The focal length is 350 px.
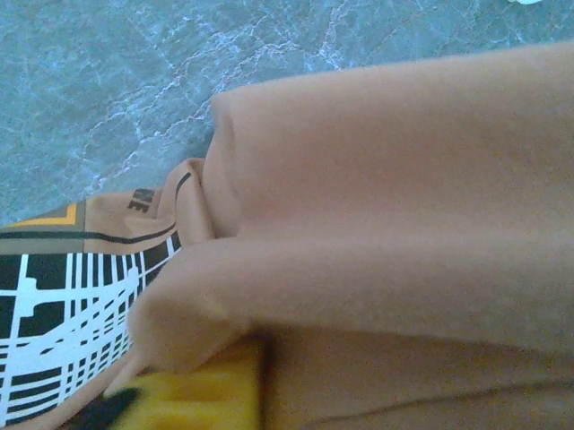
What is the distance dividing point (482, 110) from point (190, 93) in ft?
0.422

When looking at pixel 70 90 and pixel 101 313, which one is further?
pixel 70 90

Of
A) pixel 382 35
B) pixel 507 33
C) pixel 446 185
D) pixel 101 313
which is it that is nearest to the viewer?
pixel 446 185

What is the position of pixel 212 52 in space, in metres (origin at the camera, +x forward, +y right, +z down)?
(0.177, -0.036, -0.083)

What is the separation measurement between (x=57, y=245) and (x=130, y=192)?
3.6cm

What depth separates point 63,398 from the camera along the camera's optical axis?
11.3 centimetres

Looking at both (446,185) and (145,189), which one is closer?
(446,185)

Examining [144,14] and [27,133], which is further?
[144,14]

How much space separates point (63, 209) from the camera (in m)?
0.136

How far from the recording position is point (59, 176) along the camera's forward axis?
0.476ft

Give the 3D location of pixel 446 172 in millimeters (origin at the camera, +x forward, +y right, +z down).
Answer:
(91, 42, -11)

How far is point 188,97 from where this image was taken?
0.170m

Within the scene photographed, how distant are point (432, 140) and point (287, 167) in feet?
0.129

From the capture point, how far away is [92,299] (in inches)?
4.97

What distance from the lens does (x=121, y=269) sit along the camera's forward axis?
5.29 inches

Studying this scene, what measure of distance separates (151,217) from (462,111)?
0.123m

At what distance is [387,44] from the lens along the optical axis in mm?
225

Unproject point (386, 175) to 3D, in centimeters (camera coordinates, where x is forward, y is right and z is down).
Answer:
(9.3, 2.7, -1.1)

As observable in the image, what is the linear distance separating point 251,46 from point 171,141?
0.227ft

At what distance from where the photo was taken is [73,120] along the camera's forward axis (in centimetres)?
14.9

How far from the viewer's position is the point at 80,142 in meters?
0.149

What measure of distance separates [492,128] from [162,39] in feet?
0.489

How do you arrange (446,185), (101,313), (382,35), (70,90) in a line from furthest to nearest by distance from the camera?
(382,35)
(70,90)
(101,313)
(446,185)
